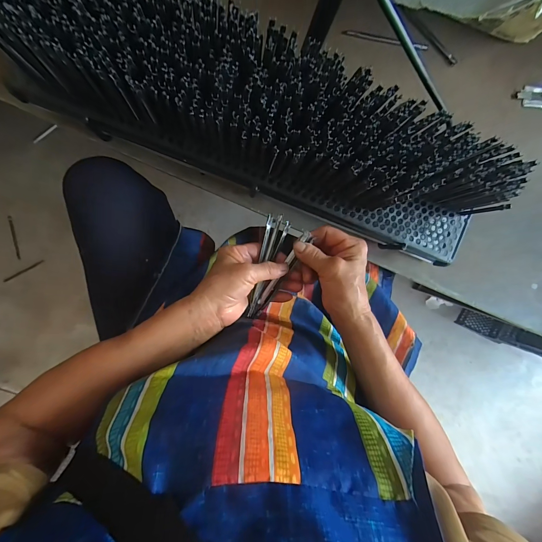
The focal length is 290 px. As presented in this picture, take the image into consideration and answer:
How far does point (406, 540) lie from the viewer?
0.153 metres

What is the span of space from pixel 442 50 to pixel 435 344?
990 mm

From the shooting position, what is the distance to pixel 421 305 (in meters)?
1.072

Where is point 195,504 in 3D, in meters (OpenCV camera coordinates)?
(-0.043, 0.132, 0.163)

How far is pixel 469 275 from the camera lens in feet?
1.620

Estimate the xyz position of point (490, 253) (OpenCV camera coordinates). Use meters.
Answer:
(0.374, -0.030, 0.492)

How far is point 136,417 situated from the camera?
0.694 feet

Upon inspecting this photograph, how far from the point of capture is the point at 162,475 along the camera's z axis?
0.580 ft

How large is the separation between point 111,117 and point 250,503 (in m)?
0.399

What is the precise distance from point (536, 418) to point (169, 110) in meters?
1.741

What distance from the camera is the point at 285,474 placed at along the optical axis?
169 millimetres

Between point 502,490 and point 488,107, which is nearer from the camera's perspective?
point 488,107

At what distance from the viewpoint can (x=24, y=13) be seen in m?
0.253

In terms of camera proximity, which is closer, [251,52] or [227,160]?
[251,52]

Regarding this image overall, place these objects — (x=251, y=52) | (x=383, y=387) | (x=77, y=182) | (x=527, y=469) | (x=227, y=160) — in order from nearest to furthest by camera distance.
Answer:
(x=251, y=52) → (x=383, y=387) → (x=227, y=160) → (x=77, y=182) → (x=527, y=469)

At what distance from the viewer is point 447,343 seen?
111.5 cm

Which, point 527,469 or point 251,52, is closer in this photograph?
point 251,52

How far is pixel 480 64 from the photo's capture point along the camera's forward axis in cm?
46.9

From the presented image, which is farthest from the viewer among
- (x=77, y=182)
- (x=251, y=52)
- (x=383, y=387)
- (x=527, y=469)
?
(x=527, y=469)

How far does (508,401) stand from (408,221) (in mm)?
1312

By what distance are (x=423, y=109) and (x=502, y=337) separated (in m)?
0.966

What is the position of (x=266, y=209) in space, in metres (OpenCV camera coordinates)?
(-0.006, -0.095, 0.448)

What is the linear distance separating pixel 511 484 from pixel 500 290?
4.439 feet
